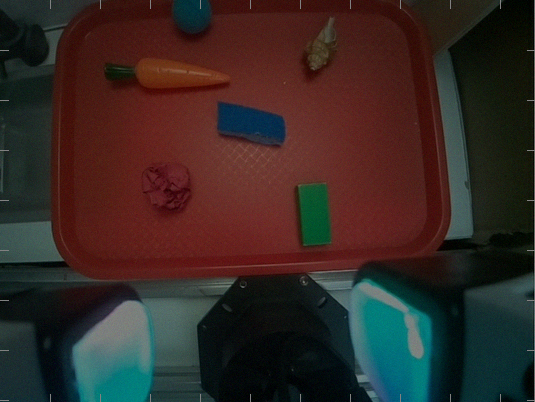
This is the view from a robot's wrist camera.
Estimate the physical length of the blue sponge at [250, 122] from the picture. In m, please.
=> roughly 0.069 m
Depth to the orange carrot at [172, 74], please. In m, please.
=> roughly 0.267 m
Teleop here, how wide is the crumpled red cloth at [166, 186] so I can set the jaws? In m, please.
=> roughly 0.044 m
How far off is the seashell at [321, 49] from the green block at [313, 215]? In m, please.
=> roughly 0.161 m
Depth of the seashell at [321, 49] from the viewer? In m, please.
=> roughly 0.263 m
